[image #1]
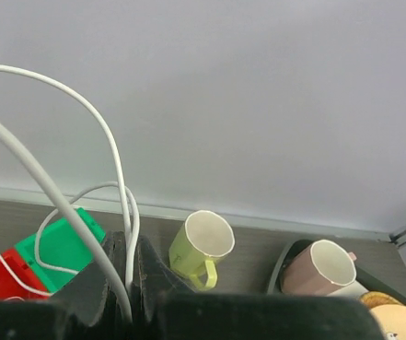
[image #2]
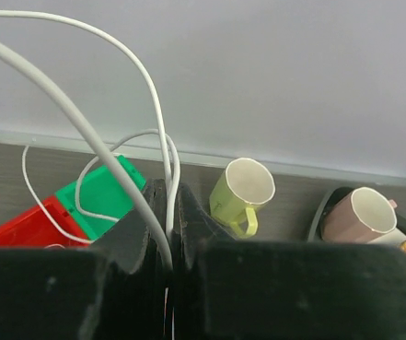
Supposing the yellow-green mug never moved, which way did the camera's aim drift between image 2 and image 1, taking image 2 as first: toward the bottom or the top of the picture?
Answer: The top
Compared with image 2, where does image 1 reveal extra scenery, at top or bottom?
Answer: Top
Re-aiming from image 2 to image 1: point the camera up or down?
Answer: Up
